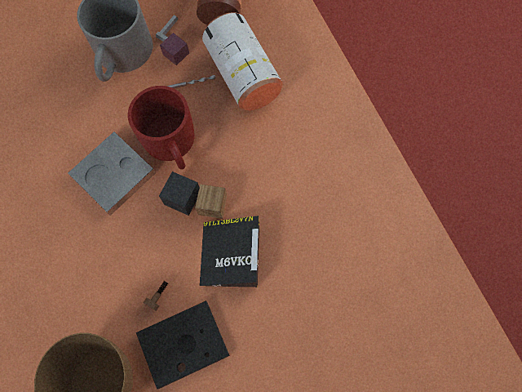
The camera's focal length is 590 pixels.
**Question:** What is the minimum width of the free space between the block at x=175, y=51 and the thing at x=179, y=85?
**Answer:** 3.0 cm

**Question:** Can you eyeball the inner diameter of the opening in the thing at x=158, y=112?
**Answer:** 6.8 cm

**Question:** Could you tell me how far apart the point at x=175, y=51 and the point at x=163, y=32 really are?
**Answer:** 5.4 cm

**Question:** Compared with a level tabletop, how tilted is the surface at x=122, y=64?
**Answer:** 90 degrees

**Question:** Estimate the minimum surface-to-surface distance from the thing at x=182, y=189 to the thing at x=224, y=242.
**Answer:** 2.2 cm

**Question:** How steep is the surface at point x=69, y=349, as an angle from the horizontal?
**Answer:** 82 degrees

